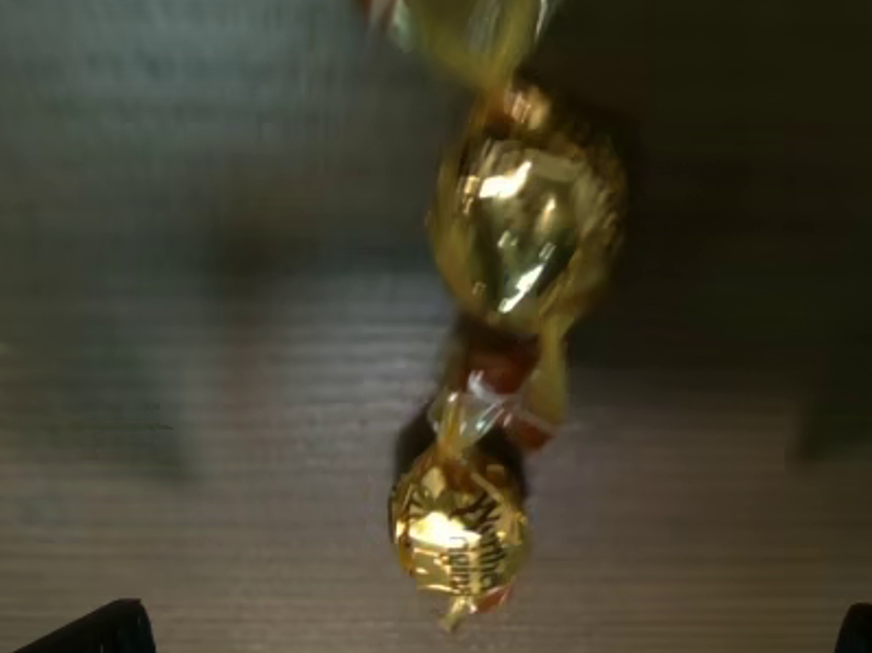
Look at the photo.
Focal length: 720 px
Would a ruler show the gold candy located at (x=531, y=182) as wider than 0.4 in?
Yes
